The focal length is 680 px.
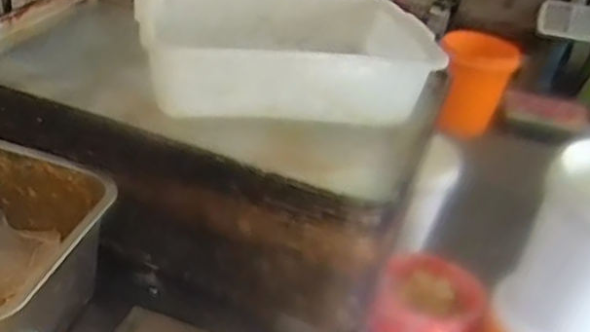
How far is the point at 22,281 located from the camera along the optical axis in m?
0.54

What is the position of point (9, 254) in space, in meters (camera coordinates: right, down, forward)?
(-0.231, 0.071, 0.523)

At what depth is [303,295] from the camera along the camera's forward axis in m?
0.79

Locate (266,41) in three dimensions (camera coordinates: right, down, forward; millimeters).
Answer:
(-45, -184, 1029)

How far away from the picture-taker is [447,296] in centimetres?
182.7

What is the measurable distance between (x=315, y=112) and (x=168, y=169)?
188 millimetres

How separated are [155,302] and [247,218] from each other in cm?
15.7

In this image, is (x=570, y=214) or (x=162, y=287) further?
(x=570, y=214)

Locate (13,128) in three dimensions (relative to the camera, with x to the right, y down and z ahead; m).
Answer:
(-0.334, -0.047, 0.773)

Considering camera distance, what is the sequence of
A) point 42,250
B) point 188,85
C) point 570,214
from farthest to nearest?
1. point 570,214
2. point 188,85
3. point 42,250

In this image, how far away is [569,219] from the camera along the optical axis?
1465 mm

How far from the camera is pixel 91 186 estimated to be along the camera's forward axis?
71.9 centimetres

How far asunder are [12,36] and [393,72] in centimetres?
52.6

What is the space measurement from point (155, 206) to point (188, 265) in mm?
88

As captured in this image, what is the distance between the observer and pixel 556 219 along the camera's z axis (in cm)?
150.3

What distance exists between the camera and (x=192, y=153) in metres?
0.71

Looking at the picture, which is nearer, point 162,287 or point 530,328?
point 162,287

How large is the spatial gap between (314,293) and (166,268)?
18.1 centimetres

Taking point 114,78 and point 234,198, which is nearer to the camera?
point 234,198

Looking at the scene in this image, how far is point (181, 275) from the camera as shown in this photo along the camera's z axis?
81.9cm

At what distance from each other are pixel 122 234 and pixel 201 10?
35.3cm

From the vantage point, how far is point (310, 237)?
737 mm

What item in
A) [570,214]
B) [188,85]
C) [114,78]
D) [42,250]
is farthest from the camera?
[570,214]
